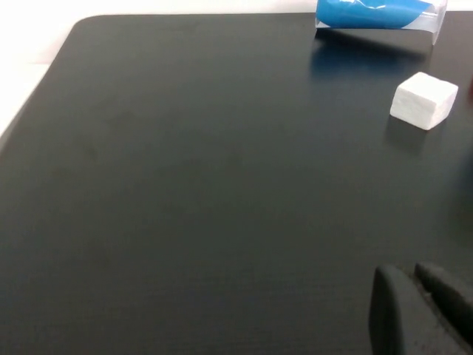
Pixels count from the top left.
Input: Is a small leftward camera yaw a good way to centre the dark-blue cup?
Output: no
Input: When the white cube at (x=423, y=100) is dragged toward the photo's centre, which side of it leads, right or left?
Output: left
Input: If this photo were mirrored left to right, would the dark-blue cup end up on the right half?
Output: no
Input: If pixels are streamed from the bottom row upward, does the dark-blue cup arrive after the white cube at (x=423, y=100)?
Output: yes
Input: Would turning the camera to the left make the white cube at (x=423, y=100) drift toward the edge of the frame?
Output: yes
